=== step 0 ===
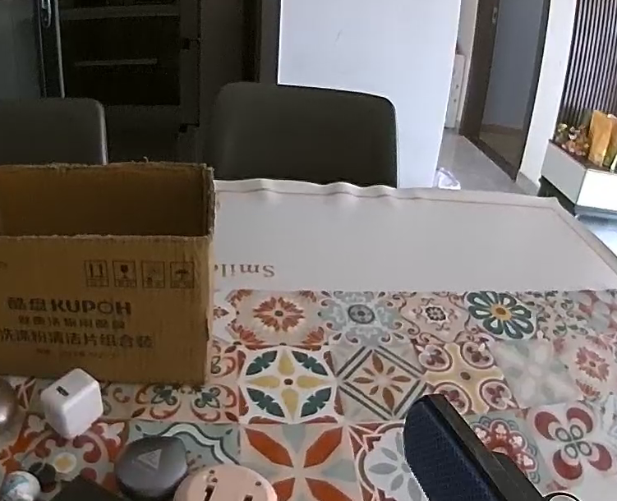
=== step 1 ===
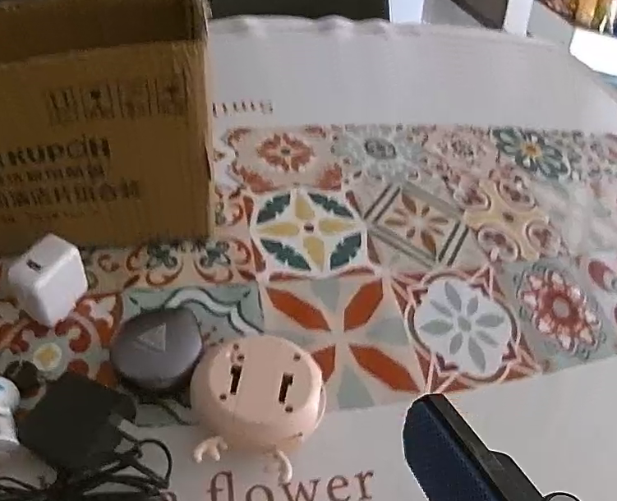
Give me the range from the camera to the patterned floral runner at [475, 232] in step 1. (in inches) Around 15.9 inches.
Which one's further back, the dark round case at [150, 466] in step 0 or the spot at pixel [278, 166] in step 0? The spot at pixel [278, 166] in step 0.
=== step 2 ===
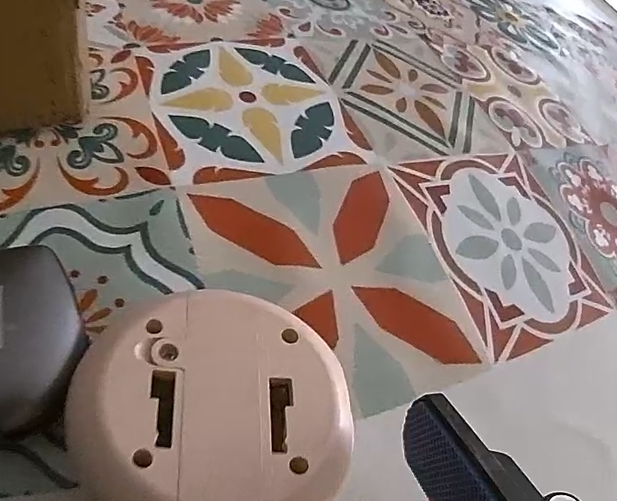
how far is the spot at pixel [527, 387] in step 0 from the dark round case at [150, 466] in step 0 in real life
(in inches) Around 14.8 inches.
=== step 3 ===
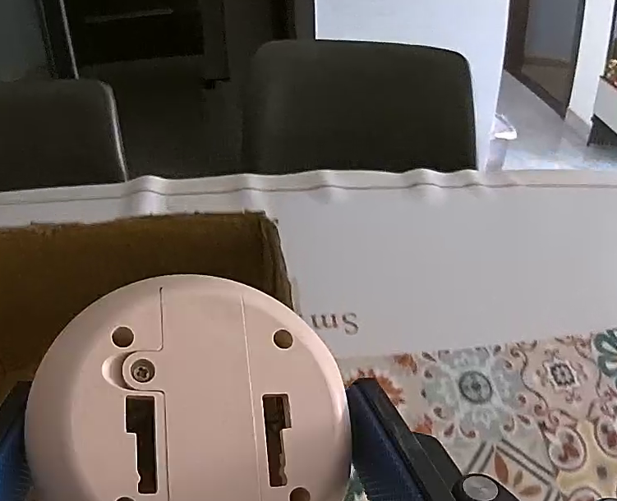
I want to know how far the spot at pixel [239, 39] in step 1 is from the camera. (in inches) Around 24.8 inches.
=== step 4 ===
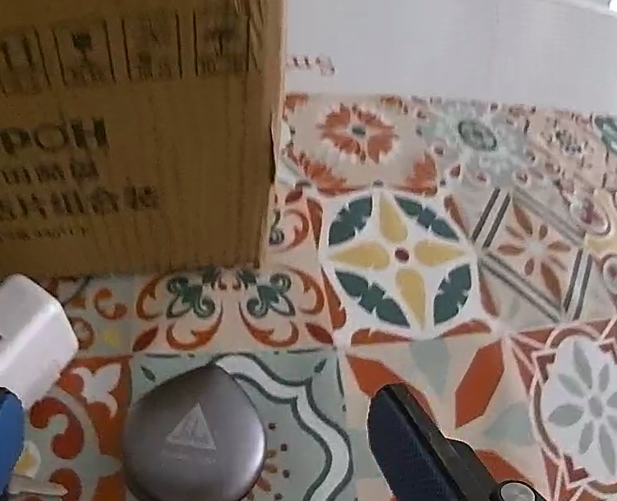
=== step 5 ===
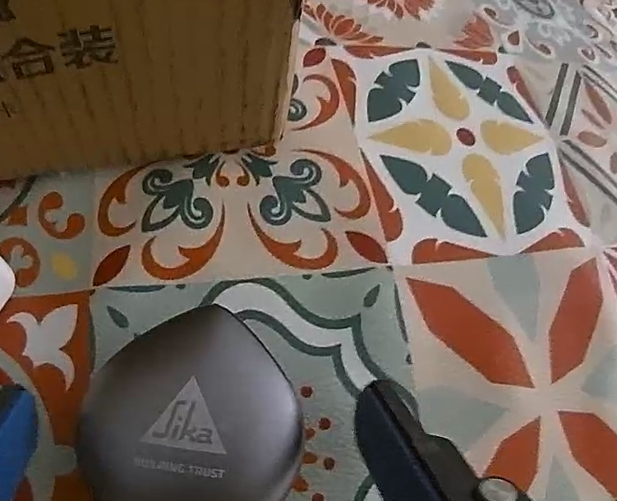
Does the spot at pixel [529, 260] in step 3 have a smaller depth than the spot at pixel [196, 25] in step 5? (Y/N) N.
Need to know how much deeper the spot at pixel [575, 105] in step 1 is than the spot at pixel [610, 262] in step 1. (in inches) Around 8.4 inches.
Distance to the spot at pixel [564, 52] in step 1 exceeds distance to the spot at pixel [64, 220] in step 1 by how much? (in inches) Around 17.8 inches.
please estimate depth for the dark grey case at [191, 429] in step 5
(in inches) Around 4.0 inches.
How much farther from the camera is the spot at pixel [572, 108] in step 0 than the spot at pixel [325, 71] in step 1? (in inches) 78.7 inches.
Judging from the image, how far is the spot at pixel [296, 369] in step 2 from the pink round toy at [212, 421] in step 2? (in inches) Around 1.0 inches.
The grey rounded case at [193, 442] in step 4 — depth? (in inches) Around 6.5 inches.
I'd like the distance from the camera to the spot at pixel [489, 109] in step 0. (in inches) Around 148.2 inches.
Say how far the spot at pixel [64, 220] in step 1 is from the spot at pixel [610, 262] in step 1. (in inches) Around 17.8 inches.
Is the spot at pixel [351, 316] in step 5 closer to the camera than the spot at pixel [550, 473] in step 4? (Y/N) Y.
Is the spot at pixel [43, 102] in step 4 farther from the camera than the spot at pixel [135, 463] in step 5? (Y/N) Y.
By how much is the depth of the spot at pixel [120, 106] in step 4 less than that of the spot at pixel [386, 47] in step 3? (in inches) 24.2 inches.
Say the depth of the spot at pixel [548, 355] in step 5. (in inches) Around 6.0 inches.
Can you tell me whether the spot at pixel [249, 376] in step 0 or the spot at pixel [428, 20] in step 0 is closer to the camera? The spot at pixel [249, 376] in step 0.
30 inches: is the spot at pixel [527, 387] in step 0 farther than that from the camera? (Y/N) N.
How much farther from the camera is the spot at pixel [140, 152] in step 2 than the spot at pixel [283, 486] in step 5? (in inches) 3.4 inches.
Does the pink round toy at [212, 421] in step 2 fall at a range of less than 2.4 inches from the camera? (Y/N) N.
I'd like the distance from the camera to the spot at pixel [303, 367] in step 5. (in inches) Around 5.5 inches.
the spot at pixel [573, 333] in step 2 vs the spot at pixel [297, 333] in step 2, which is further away The spot at pixel [573, 333] in step 2.
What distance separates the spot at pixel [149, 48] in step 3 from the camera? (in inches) Around 120.0 inches.
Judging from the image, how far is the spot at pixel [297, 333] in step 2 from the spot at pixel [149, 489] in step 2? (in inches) Around 2.1 inches.
